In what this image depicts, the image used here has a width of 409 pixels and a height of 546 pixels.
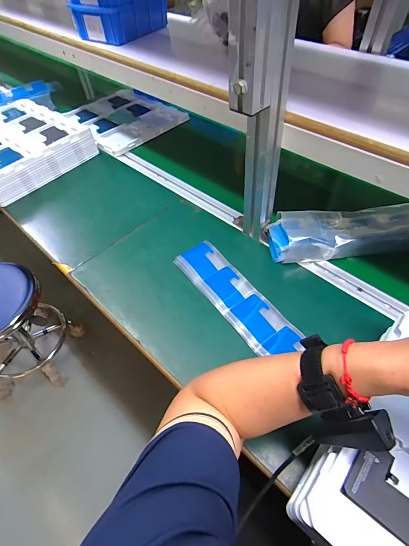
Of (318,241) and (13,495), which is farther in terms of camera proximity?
(13,495)

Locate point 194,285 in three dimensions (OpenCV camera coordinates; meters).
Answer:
(-0.017, 0.023, 0.537)

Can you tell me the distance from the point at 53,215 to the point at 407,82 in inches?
28.68

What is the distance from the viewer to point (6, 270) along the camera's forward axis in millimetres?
1031

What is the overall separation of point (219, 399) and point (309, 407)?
0.09 metres

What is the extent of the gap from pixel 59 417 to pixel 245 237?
3.132 ft

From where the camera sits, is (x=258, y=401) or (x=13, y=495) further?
(x=13, y=495)

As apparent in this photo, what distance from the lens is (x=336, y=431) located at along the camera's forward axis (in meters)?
0.29

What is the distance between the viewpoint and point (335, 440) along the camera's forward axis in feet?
0.96

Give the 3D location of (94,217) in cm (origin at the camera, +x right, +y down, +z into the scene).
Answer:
(-24.0, -12.0, 67.4)

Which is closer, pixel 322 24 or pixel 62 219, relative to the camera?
pixel 62 219

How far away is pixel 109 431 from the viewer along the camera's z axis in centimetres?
109.0

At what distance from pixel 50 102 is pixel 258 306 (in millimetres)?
944

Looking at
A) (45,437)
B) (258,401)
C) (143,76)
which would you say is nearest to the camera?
(258,401)

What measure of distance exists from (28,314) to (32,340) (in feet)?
0.78

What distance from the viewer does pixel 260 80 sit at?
0.37 meters

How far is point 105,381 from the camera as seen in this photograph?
118.3 cm

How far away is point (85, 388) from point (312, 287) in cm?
96.7

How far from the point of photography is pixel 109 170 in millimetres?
797

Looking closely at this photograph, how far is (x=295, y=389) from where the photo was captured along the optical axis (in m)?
0.29

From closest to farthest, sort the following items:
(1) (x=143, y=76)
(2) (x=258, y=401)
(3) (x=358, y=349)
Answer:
(3) (x=358, y=349), (2) (x=258, y=401), (1) (x=143, y=76)

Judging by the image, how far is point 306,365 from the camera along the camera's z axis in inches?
11.18

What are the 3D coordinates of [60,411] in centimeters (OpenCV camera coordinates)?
(-51.0, 49.2, 109.5)
